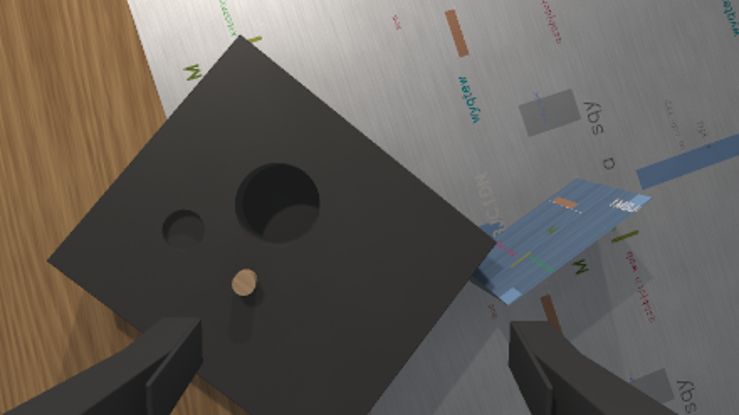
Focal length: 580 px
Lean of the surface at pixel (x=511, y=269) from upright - 11 degrees
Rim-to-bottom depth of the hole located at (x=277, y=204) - 2.6cm
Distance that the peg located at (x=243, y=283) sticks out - 0.8cm
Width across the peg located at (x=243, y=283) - 0.9cm
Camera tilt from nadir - 6 degrees
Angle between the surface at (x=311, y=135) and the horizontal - 0 degrees
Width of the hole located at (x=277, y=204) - 3.4cm
